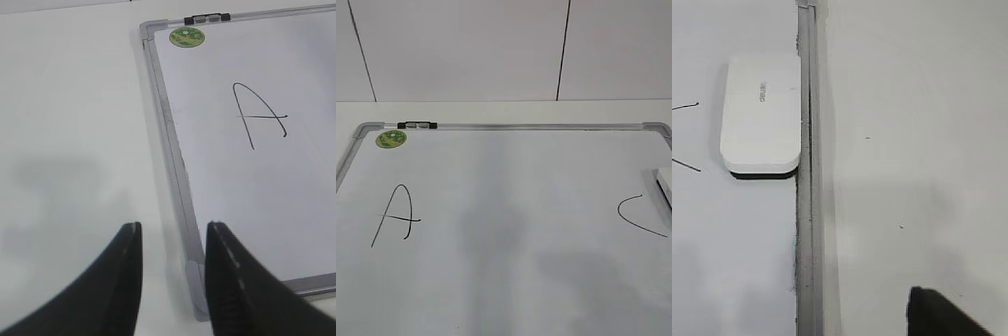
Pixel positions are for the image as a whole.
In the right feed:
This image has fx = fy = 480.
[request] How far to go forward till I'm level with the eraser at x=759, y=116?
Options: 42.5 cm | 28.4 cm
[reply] 28.4 cm
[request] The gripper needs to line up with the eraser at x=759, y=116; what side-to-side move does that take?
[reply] Left 1.3 cm
